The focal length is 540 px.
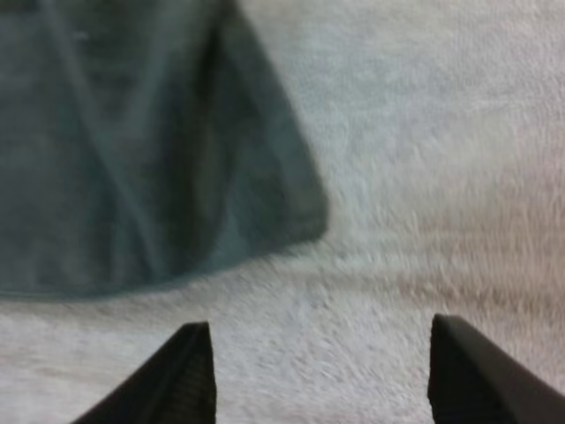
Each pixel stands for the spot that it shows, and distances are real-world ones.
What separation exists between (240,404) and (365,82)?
177mm

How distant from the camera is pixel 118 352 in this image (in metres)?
0.306

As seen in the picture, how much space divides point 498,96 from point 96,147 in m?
0.211

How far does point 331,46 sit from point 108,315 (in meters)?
0.194

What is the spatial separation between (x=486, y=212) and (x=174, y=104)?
166 millimetres

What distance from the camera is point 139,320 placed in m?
0.304

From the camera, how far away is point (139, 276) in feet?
0.983

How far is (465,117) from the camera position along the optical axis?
0.254 meters

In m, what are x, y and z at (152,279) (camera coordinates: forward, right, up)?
(0.298, -0.075, -0.033)

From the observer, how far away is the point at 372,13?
273 millimetres

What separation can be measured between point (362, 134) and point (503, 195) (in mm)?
73

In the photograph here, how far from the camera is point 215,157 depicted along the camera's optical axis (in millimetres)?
287

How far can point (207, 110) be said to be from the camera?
286mm

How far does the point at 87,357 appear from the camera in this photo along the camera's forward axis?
31.3 centimetres

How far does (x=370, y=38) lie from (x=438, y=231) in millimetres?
103

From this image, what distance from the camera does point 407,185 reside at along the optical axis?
0.261m

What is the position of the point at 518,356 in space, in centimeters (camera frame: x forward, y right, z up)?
(24.0, 10.2, -6.0)

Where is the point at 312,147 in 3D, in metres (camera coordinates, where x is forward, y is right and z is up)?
(0.277, 0.012, 0.037)

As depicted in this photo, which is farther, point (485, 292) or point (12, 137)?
point (12, 137)

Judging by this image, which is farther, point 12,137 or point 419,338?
point 12,137
